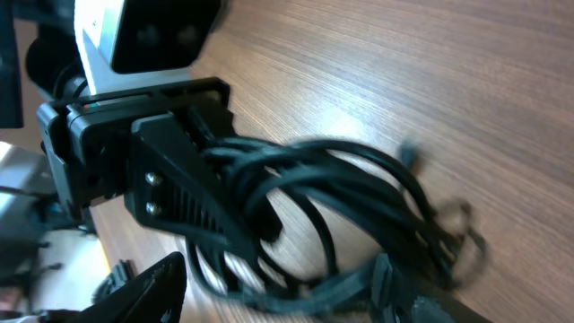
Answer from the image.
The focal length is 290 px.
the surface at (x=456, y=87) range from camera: 34.2 cm
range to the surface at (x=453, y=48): 35.9 cm
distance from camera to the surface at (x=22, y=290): 216.2 cm
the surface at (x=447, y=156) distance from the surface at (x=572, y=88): 12.8 cm
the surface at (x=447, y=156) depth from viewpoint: 32.3 cm
